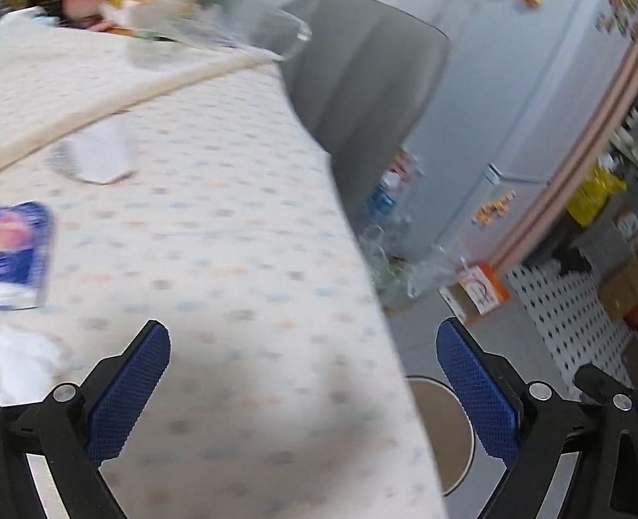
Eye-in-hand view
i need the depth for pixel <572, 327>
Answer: It's 1515 mm away.
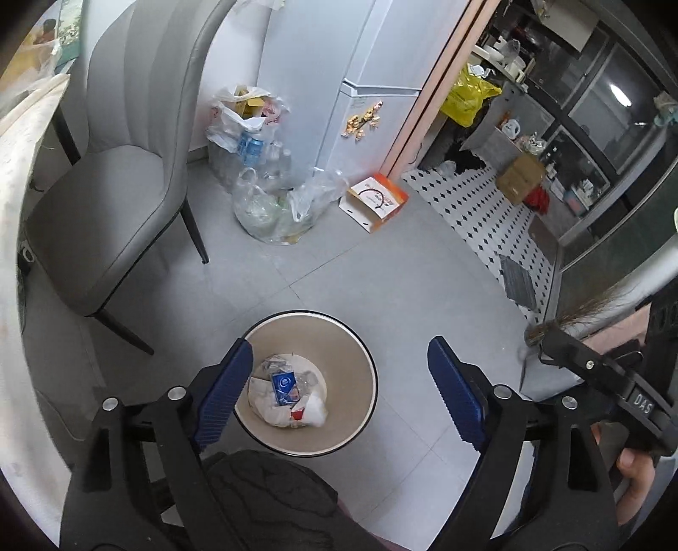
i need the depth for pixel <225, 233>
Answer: It's 930 mm away.
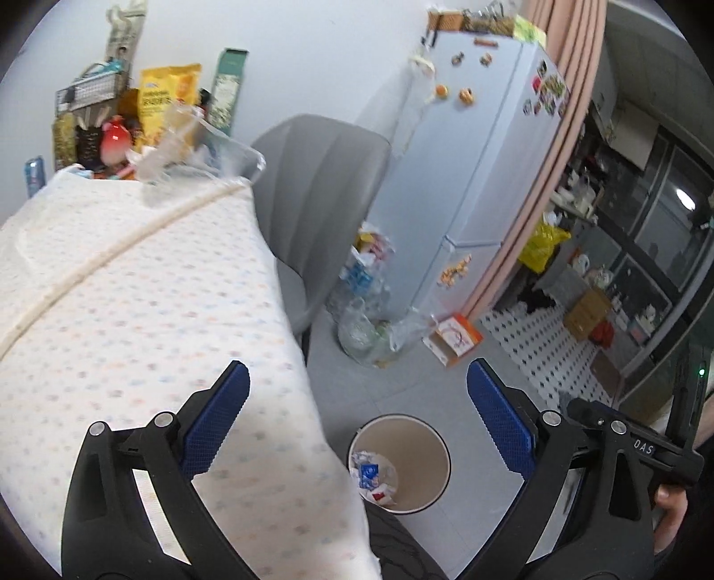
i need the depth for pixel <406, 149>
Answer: It's 1009 mm away.
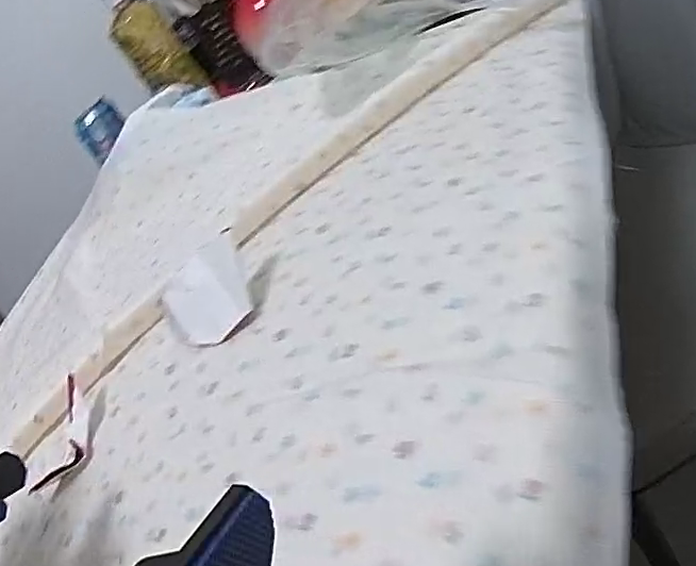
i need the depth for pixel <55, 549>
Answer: It's 326 mm away.
